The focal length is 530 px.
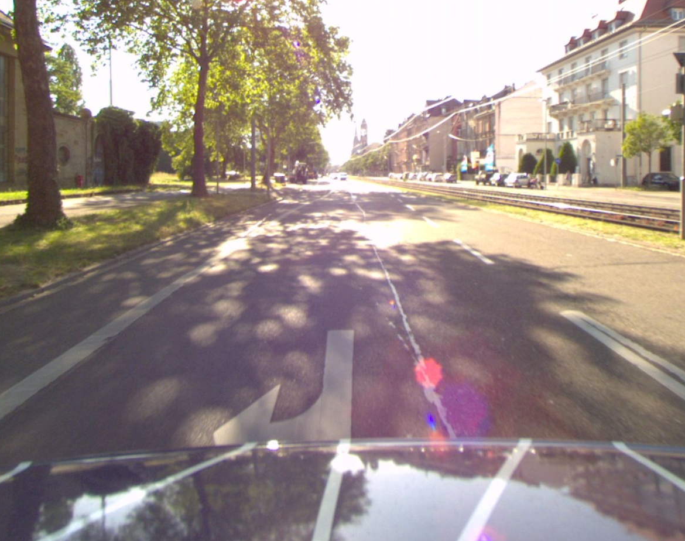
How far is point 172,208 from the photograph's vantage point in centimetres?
2074

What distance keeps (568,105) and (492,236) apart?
196 ft

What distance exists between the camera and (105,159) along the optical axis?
124ft

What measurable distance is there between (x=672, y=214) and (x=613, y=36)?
4662cm

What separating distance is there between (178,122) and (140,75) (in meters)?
23.5

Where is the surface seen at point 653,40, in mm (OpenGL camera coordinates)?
(30868, 22752, -49560)

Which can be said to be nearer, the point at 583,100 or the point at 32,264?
the point at 32,264

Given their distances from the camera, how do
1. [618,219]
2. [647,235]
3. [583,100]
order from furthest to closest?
[583,100]
[618,219]
[647,235]

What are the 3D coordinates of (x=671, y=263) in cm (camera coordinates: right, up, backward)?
(529, 15, -868)

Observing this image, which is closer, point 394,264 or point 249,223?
point 394,264

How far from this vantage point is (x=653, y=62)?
5001cm

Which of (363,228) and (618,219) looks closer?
(363,228)

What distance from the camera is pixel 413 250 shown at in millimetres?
10716

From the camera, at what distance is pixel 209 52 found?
25.5 m

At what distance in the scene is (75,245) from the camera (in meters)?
10.9

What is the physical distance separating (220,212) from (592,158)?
45021 millimetres

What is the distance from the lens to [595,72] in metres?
57.6

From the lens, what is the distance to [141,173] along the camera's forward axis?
141 ft

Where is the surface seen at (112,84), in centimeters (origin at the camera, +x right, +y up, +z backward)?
(-1793, 1444, -3961)

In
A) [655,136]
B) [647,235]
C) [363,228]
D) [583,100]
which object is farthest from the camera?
[583,100]

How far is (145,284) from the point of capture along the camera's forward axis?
853 centimetres

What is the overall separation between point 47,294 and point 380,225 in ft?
31.1

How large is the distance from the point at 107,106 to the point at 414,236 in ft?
109
